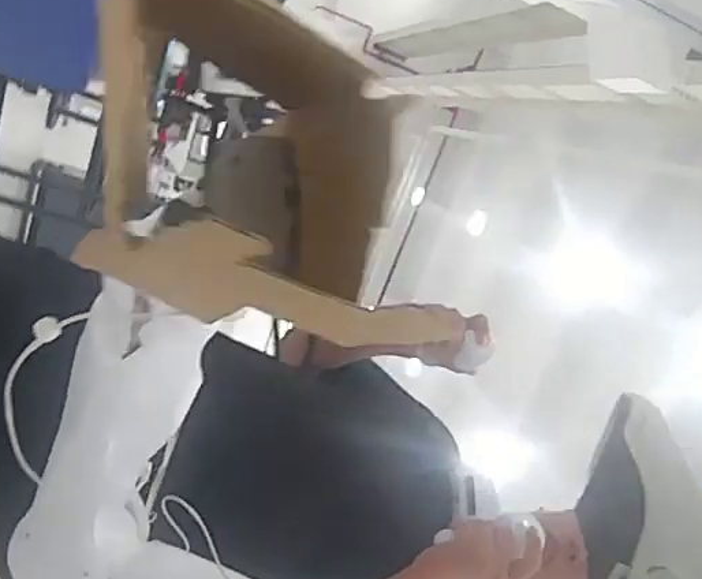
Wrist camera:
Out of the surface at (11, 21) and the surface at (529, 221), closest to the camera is the surface at (11, 21).
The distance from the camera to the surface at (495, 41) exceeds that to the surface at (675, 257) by 1.50 meters.
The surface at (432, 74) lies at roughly 8.03 meters from the camera.
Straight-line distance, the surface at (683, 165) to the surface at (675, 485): 6.79 meters.
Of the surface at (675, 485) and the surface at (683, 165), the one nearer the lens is the surface at (675, 485).
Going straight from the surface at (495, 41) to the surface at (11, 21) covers 7.50 meters.
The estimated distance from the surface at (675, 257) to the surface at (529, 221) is 1.51 meters.
